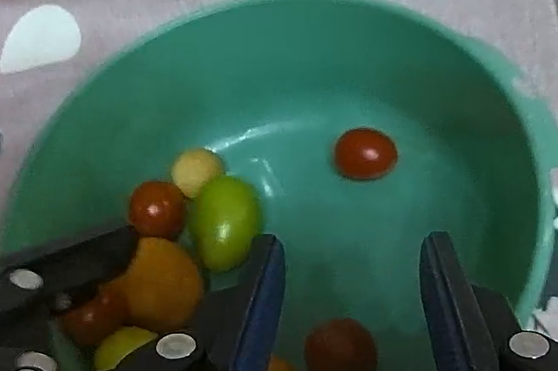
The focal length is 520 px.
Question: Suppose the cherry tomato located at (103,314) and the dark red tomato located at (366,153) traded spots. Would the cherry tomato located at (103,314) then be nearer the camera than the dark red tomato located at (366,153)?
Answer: no

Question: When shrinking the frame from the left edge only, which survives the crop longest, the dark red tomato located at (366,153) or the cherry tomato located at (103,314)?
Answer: the dark red tomato

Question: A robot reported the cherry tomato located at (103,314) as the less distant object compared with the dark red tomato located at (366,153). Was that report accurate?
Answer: yes

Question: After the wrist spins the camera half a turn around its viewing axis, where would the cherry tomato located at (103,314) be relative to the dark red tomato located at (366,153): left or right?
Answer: right

